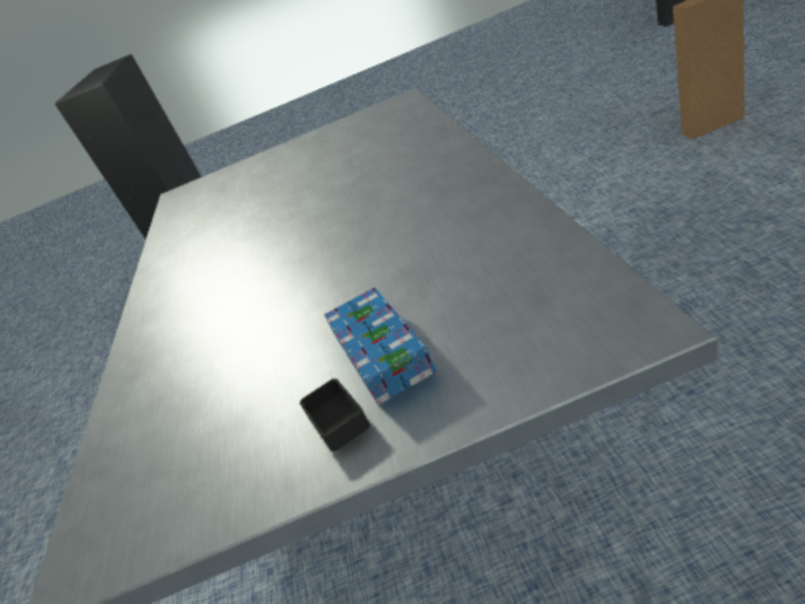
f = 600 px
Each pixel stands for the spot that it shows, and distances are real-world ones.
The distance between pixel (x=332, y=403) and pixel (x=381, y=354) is 0.076 meters.
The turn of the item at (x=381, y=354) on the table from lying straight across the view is 66 deg.
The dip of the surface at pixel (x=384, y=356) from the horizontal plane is 0 deg.
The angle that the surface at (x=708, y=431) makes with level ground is 0 deg.
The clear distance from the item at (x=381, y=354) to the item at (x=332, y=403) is 0.017 meters.
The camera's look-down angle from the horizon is 33 deg.
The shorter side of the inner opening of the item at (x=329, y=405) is 0.041 meters.
